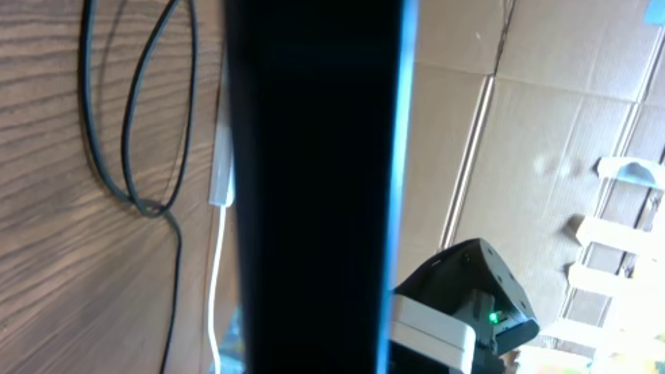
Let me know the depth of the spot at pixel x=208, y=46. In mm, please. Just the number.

431

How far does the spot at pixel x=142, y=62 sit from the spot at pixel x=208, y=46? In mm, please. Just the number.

201

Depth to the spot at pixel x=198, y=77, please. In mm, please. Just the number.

413

